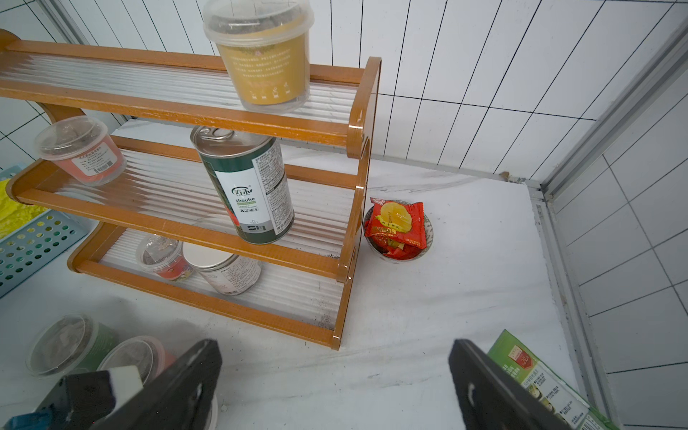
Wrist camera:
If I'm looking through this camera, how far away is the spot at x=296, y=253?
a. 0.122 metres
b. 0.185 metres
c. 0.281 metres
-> c. 0.281 metres
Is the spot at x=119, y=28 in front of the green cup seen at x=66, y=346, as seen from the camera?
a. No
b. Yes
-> a. No
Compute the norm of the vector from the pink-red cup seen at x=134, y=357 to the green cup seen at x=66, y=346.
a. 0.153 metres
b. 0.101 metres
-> b. 0.101 metres
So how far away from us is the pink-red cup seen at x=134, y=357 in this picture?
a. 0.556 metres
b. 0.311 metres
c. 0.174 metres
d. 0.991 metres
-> b. 0.311 metres
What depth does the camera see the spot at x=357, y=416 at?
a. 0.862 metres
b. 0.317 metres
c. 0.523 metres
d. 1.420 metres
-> b. 0.317 metres
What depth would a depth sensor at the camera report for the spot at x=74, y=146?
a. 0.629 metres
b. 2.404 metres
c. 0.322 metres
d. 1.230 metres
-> c. 0.322 metres
